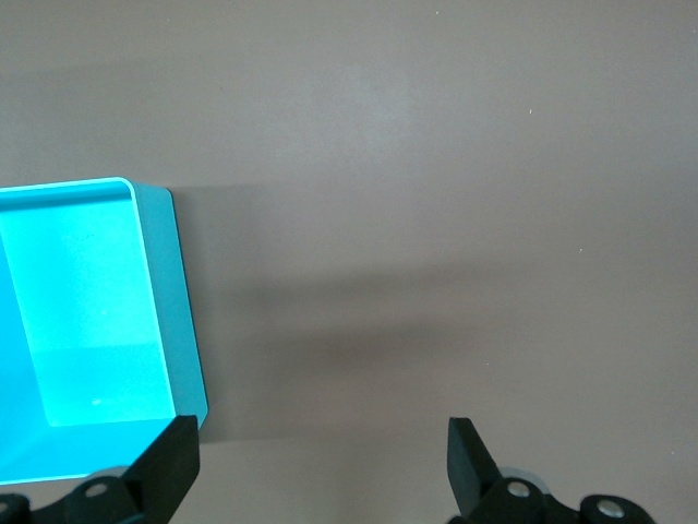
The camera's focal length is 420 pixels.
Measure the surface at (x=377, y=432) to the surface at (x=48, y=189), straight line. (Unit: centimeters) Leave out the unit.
47.4
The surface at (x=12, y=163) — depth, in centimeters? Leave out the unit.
50.5
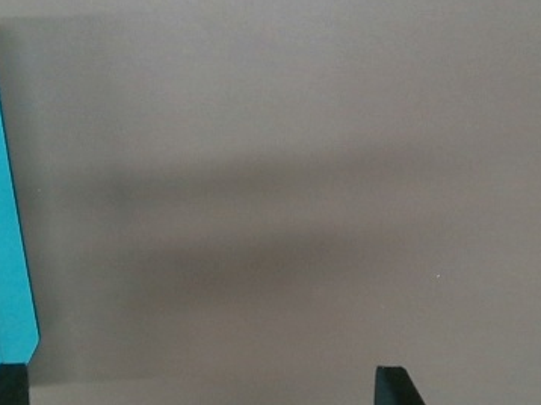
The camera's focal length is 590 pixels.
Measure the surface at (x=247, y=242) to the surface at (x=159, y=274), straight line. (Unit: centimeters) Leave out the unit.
8.5
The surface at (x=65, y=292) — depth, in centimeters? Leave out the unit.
53.4
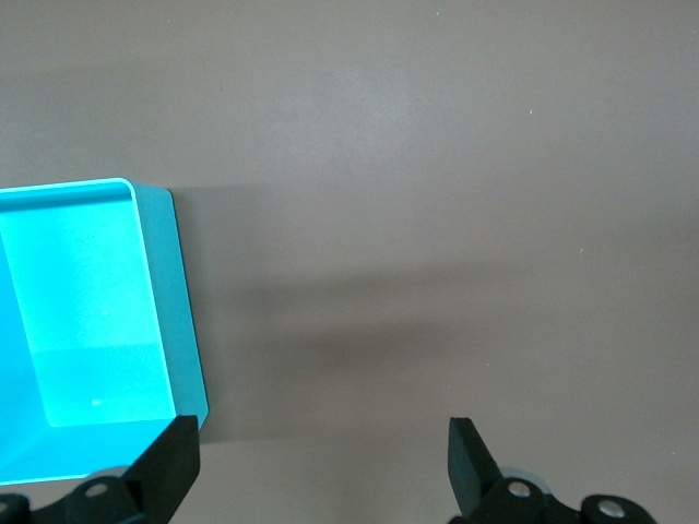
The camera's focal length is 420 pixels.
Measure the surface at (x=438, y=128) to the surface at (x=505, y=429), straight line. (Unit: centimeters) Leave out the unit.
39.8
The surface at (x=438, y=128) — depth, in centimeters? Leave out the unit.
49.0
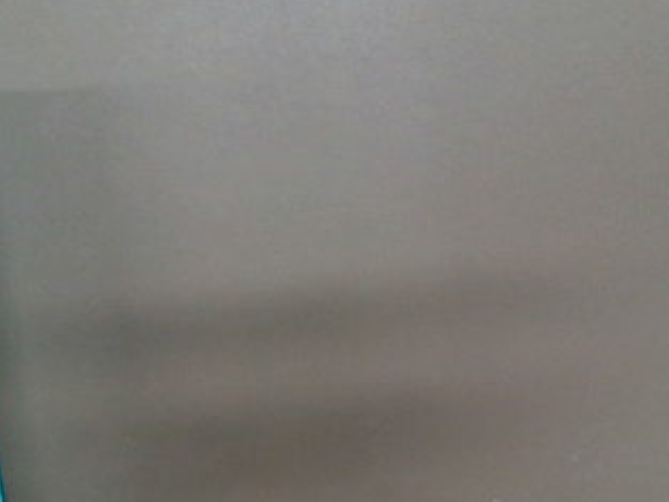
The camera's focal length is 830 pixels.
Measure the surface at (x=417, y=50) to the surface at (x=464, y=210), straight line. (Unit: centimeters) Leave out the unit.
9.8
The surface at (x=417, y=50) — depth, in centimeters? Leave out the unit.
48.7
